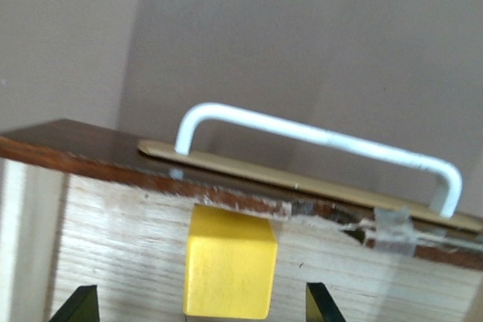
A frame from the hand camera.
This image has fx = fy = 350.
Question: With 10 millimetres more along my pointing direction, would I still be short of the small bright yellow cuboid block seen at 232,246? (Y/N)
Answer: Y

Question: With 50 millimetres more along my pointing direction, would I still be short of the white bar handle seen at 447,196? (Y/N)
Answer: N

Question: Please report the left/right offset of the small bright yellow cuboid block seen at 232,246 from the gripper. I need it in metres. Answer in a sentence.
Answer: With respect to the gripper tips, the lateral displacement of the small bright yellow cuboid block seen at 232,246 is 0.015 metres right.

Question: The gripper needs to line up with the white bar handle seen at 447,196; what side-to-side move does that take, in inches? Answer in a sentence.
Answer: Measured left/right from the fingertips, the white bar handle seen at 447,196 sits 5.4 inches right.

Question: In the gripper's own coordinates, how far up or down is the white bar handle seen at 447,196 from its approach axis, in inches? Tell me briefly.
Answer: You'd move 1.4 inches up.

